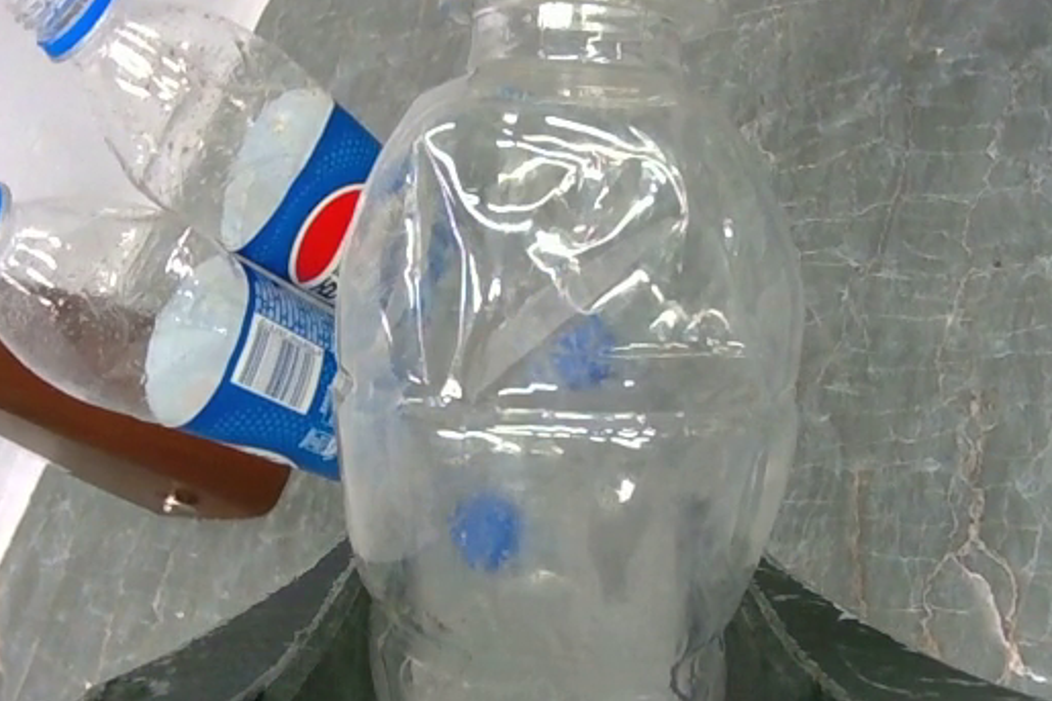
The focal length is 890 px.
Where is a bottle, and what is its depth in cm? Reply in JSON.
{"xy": [233, 139], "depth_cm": 28.6}
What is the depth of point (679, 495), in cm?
8.6
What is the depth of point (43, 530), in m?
0.574
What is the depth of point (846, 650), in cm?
8.5
